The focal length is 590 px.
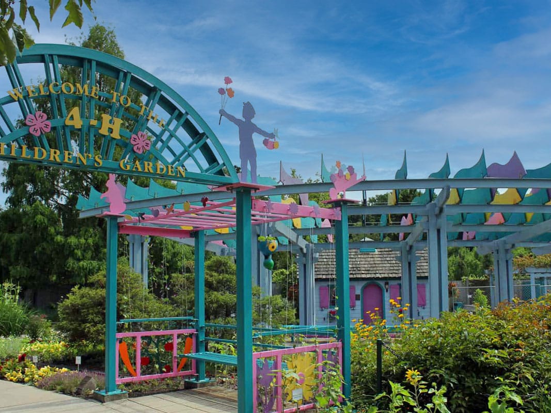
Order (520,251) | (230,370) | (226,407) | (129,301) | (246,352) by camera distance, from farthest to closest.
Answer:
(520,251) > (129,301) > (230,370) > (226,407) > (246,352)

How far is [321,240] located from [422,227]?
1922cm

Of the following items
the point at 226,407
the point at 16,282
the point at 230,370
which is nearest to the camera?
the point at 226,407

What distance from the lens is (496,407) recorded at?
16.1ft

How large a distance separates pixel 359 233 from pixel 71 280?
521 inches

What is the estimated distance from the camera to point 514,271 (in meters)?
31.5

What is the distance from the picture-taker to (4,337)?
14177mm

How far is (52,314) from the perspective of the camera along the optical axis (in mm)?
24453

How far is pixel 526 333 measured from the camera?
23.5 ft

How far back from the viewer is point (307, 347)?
296 inches

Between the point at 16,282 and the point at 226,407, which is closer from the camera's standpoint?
the point at 226,407

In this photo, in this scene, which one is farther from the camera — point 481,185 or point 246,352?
point 481,185

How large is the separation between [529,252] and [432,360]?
3772cm

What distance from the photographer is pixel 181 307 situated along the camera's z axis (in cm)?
1255

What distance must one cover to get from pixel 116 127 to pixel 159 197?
3934 millimetres

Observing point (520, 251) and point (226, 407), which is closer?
point (226, 407)

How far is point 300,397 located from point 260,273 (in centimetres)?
829

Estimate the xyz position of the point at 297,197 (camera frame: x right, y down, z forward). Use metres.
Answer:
(0.61, -0.24, 16.79)

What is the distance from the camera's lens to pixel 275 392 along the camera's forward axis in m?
7.16

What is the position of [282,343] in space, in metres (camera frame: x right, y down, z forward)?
(0.12, 2.28, 9.87)

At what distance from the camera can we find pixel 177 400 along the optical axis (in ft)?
28.2

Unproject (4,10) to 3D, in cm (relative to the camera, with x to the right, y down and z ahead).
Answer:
(-155, -113, 335)

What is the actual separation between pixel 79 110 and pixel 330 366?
4.37 m
